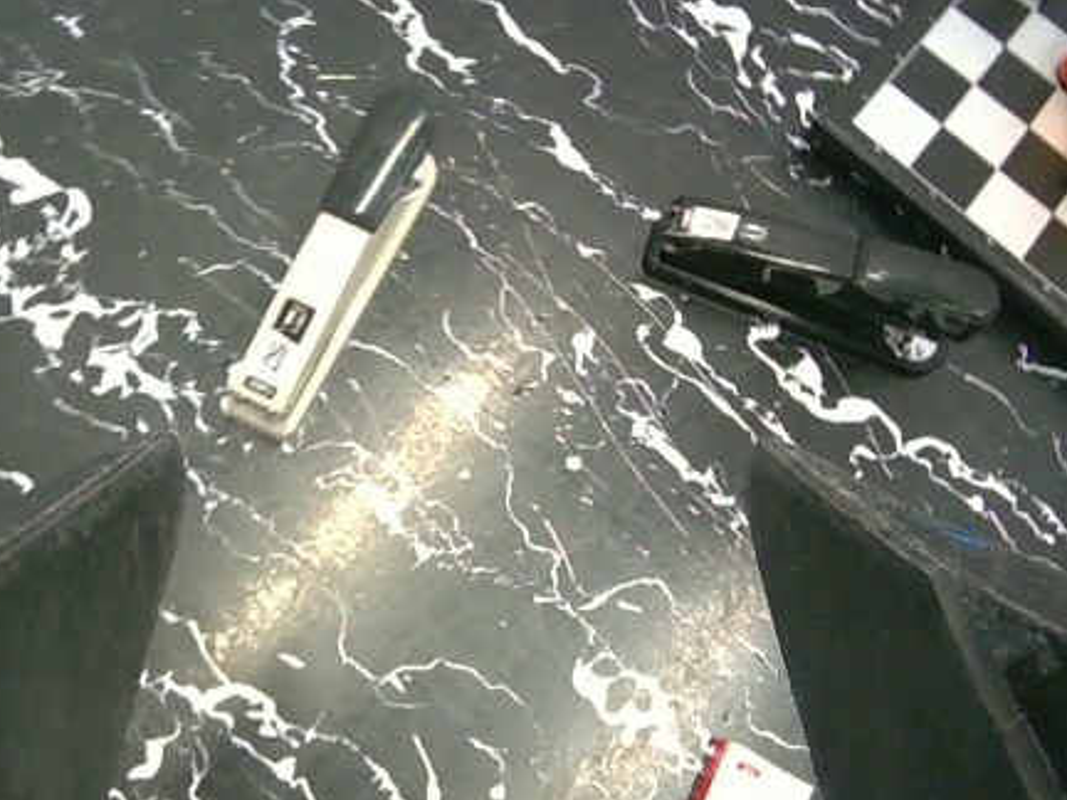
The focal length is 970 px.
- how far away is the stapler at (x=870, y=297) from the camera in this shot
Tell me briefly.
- Around 0.425 m.
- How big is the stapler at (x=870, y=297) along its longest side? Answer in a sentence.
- It's about 0.145 m long.
